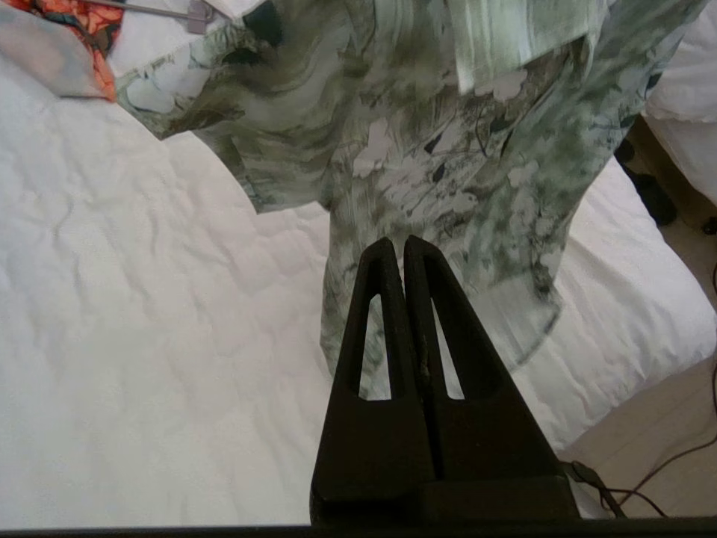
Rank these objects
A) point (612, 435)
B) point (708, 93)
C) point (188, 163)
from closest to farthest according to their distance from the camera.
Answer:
point (188, 163) → point (708, 93) → point (612, 435)

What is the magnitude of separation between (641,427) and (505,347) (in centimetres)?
85.5

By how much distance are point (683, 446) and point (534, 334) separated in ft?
2.960

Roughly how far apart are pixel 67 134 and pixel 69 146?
0.021 m

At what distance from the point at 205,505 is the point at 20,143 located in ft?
1.821

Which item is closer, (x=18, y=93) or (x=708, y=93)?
(x=18, y=93)

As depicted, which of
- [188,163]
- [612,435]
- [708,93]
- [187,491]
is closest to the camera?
[187,491]

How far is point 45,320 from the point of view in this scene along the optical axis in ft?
2.025

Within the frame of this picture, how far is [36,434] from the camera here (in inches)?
22.80

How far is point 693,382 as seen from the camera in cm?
133.8

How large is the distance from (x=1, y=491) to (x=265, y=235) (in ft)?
1.458

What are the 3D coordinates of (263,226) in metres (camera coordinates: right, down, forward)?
(-0.139, -0.061, 0.704)

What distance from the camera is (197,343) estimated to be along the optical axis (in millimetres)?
643

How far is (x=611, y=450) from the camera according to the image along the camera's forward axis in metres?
1.248

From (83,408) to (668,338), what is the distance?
853 mm

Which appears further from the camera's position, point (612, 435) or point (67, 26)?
point (612, 435)

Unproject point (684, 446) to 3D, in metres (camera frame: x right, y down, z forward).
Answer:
(0.869, 0.473, 1.272)

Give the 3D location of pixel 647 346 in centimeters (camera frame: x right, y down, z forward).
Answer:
(45.2, 12.1, 75.1)

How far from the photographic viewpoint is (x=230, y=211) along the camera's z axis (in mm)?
702

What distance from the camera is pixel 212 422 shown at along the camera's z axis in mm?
620

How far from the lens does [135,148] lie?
2.307 ft

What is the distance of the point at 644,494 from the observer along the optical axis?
3.995 feet

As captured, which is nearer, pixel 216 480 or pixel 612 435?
pixel 216 480
